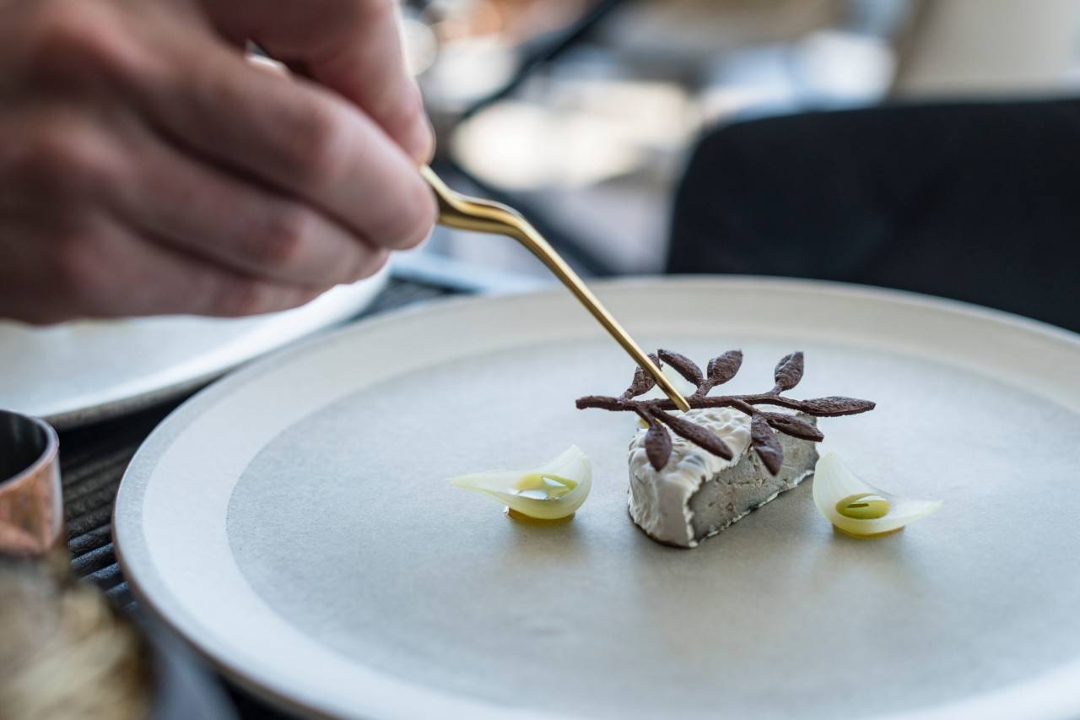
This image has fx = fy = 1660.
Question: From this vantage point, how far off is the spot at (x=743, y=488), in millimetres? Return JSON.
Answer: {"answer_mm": 428}

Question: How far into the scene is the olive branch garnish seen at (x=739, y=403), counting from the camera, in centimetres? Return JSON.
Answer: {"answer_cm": 45.1}

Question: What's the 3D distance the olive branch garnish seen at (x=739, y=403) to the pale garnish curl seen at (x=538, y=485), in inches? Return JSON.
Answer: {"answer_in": 2.4}

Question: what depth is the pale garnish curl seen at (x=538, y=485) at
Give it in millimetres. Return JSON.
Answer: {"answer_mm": 430}

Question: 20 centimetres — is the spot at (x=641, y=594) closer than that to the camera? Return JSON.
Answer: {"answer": false}

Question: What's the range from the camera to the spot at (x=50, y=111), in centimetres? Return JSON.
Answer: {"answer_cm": 33.8}

